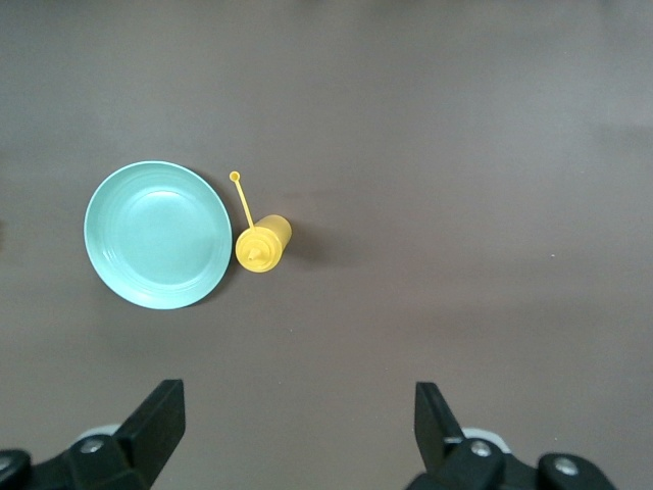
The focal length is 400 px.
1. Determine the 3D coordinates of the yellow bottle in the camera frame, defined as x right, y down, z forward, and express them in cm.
[-6.7, -0.2, 39.5]
